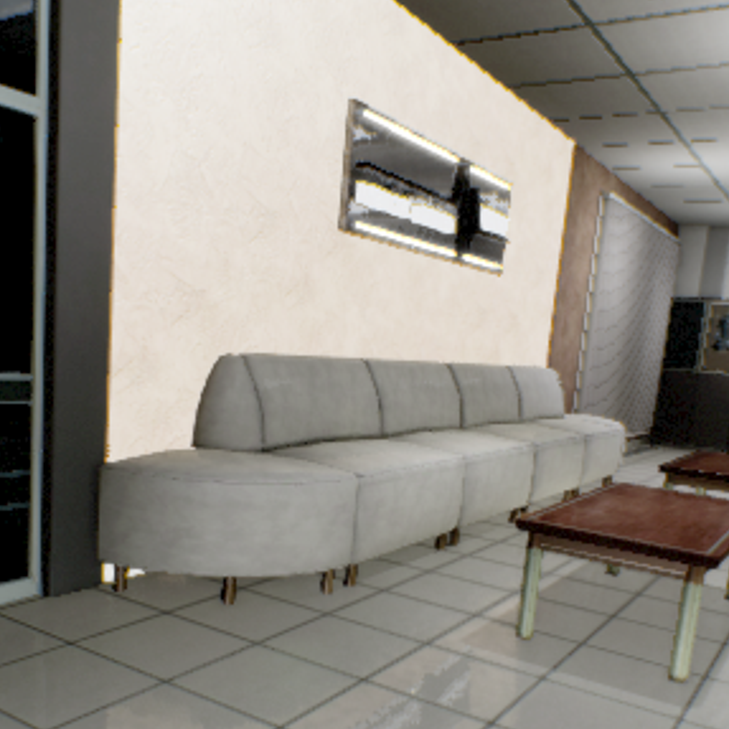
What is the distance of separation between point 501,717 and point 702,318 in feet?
34.9

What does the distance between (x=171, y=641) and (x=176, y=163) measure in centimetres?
220

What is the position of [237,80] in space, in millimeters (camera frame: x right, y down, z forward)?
(-642, -1375, 4279)

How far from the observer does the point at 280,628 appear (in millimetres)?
3283

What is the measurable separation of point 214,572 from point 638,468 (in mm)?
7292

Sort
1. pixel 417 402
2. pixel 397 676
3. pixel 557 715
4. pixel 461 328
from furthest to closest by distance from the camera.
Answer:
pixel 461 328, pixel 417 402, pixel 397 676, pixel 557 715

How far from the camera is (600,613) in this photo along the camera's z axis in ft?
12.7

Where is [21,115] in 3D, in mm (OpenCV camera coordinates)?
(-1355, -951, 3333)

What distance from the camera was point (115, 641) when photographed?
2.99m

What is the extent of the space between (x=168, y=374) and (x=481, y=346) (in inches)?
146

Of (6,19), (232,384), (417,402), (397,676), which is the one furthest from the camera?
(417,402)

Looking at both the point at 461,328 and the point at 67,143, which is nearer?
the point at 67,143

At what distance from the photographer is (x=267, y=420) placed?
4.20 m

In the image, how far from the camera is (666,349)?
12389 mm

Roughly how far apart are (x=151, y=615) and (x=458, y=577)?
5.68 ft

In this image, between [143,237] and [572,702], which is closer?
[572,702]

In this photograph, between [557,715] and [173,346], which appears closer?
[557,715]

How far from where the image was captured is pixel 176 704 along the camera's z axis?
98.4 inches

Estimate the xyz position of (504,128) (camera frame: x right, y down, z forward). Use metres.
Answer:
(1.13, -1.87, 7.08)

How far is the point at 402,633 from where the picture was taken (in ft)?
11.0

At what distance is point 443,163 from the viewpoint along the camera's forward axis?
6113mm

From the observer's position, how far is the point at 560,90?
690cm

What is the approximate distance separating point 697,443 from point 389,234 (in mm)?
8338
